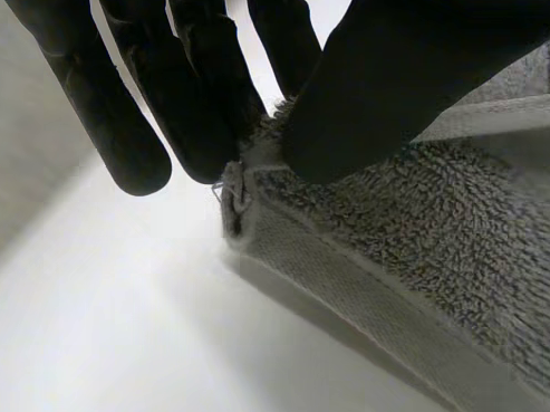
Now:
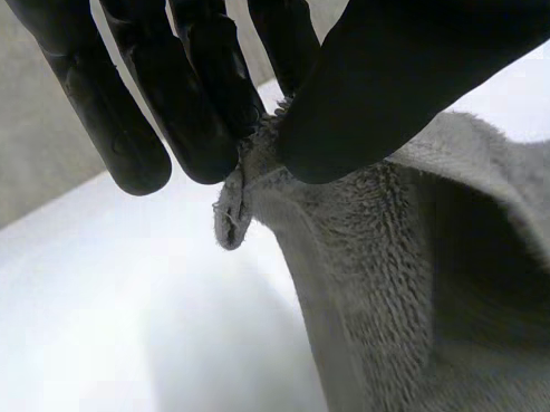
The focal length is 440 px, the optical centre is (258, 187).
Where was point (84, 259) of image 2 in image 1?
[45, 364]
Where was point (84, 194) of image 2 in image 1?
[11, 272]
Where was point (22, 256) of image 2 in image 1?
out of view
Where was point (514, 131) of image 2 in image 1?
hidden
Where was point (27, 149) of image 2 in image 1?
out of view
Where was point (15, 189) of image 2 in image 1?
out of view
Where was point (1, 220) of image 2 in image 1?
out of view
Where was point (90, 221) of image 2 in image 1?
[33, 308]
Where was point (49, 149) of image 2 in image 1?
out of view
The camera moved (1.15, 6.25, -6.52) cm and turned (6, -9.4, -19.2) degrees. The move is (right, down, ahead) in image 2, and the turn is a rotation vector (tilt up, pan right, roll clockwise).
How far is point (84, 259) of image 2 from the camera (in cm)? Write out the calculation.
In image 1: (45, 364)
Lens distortion: small
Corrected for the turn = (45, 364) rotated by (-6, 9.4, 19.2) degrees = (70, 337)
Disparity in y = 337 - 259 = 78 px
Pixels from centre = 337 - 187 = 150 px
Depth = (focal length * move down - pixels from centre * move ahead) / disparity = (440 * 6.25 - 150 * (-6.52)) / 78 = (2750 - (-978)) / 78 = 3728 / 78 = 47.8 cm
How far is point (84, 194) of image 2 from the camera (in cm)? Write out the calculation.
In image 1: (11, 272)
Lens distortion: small
Corrected for the turn = (11, 272) rotated by (-6, 9.4, 19.2) degrees = (74, 241)
Disparity in y = 241 - 194 = 47 px
Pixels from centre = 241 - 187 = 54 px
Depth = (focal length * move down - pixels from centre * move ahead) / disparity = (440 * 6.25 - 54 * (-6.52)) / 47 = (2750 - (-352.08)) / 47 = 3102.08 / 47 = 66.0 cm
